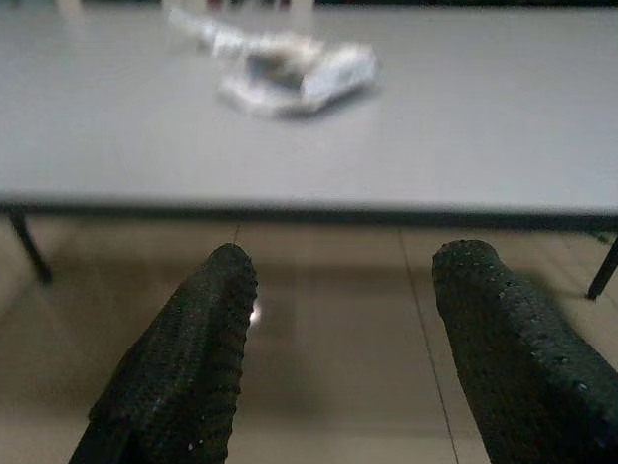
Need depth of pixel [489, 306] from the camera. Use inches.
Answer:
2.9
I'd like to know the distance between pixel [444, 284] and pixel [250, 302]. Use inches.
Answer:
1.8
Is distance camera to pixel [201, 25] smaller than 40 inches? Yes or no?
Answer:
Yes.
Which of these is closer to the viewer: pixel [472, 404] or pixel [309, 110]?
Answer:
pixel [472, 404]
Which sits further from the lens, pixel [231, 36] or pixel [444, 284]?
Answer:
pixel [231, 36]
